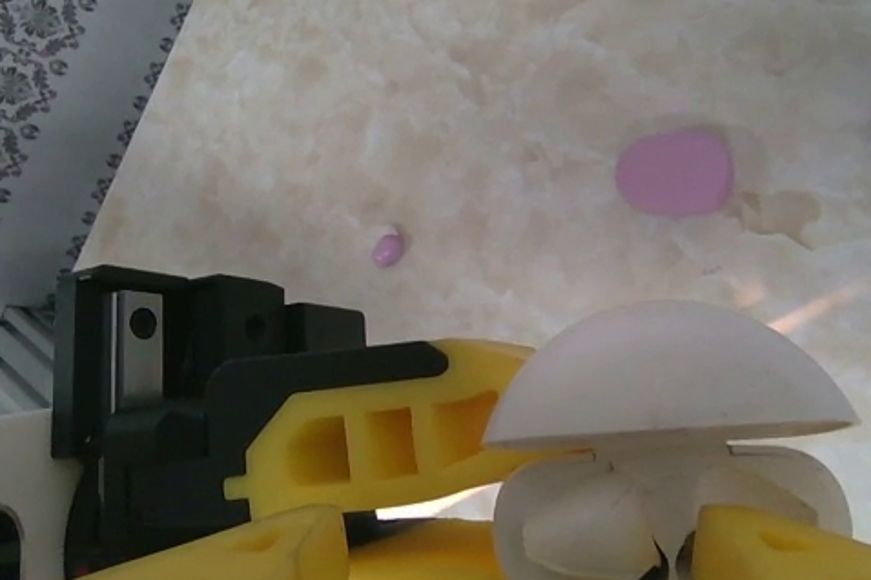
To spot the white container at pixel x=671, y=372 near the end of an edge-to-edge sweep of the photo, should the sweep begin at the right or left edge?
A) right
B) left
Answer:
B) left
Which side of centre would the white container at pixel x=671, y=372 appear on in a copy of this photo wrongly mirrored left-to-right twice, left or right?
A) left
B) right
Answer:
B) right
